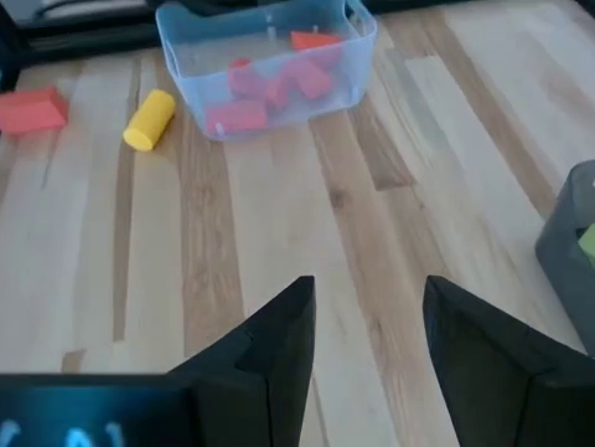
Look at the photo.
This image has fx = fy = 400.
Prompt: Compare the depth of the spot at (498, 234) and the spot at (591, 281). Which is farther?
Response: spot at (498, 234)

Prompt: Assess if the spot at (179, 112) is at a larger distance from the camera than the spot at (341, 235). True or false?
Response: true

Prompt: Nearer to camera: the spot at (327, 329), or the spot at (242, 75)?
Response: spot at (327, 329)

